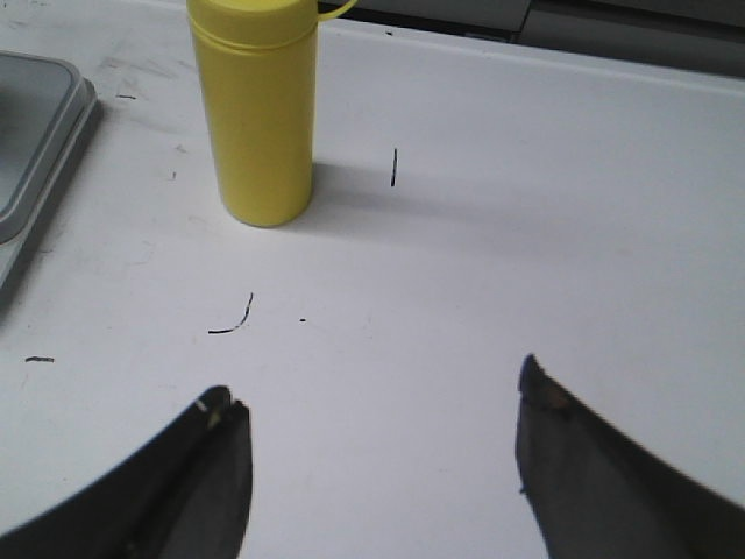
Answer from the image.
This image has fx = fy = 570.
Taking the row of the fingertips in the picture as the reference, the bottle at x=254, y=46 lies above it.
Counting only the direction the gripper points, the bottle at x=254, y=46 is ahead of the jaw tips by 0.19 metres.
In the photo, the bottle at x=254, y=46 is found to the left of the gripper.
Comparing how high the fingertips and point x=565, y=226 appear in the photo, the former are lower.
